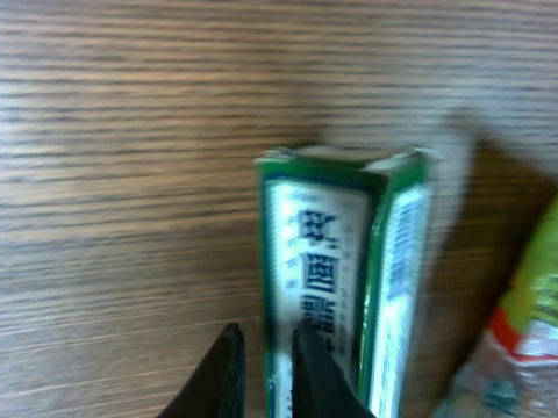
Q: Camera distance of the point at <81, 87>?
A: Somewhere near 88 millimetres.
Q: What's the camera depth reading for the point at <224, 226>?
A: It's about 106 millimetres away.
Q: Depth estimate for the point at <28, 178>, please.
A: It's roughly 90 millimetres from the lens.
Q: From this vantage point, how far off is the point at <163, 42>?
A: Around 89 millimetres.
